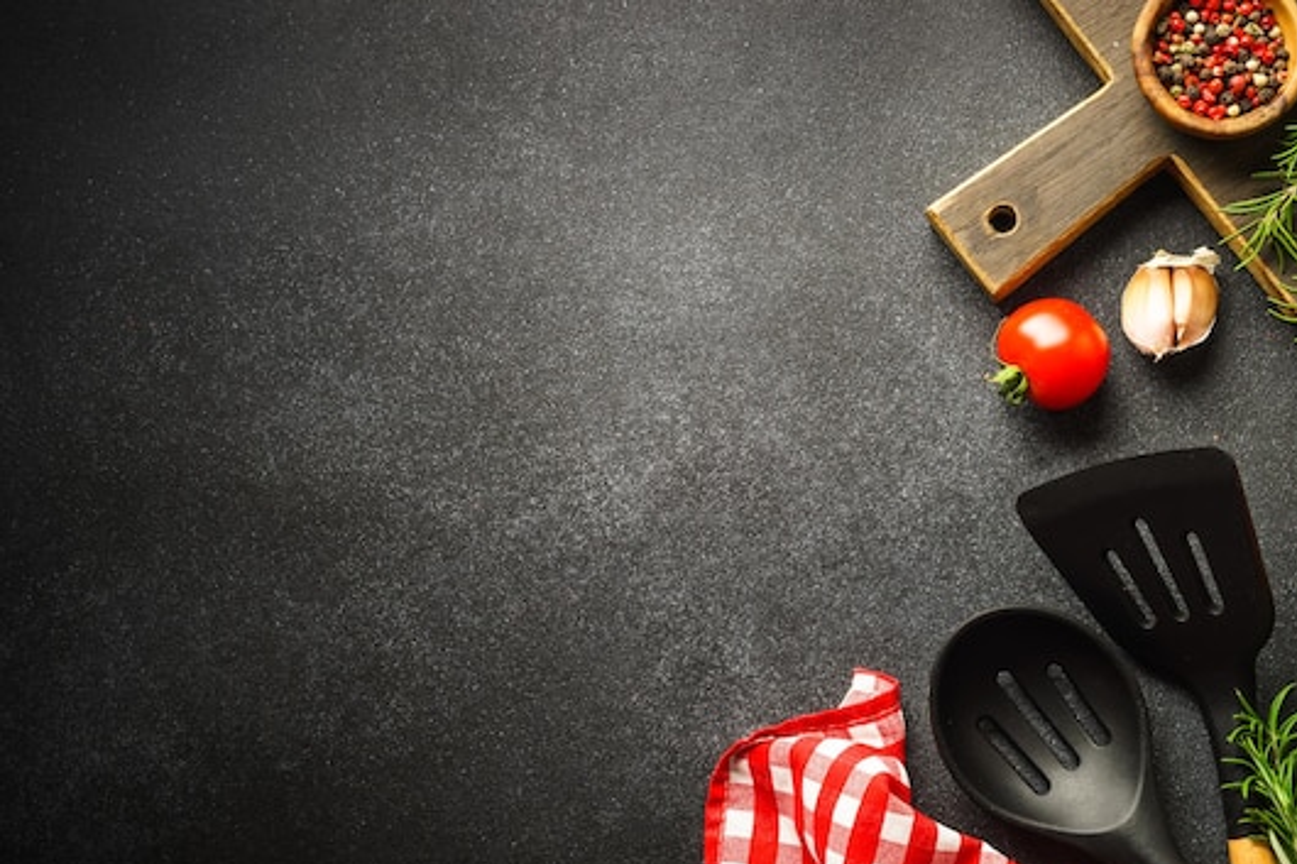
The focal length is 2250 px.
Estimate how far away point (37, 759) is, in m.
0.926
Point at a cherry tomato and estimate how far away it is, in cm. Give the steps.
Position in the image: (1051, 353)
Opposite edges: (999, 358), (1109, 348)
Size in pixels = √((1109 - 999)² + (358 - 348)²) = 110 px
Physical size ≈ 4.3 cm
Depth = focal length · physical size / size in pixels = 2250 · 4.3 / 110 = 88.0 cm
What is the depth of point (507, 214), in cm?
93.2
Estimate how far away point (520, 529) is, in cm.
92.3
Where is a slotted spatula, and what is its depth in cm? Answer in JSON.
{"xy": [1178, 610], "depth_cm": 88.7}
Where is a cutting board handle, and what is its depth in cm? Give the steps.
Position in the image: (1053, 187)
Opposite edges: (958, 255), (1151, 116)
Size in pixels = √((1151 - 958)² + (255 - 116)²) = 238 px
Physical size ≈ 9.5 cm
Depth = focal length · physical size / size in pixels = 2250 · 9.5 / 238 = 89.8 cm
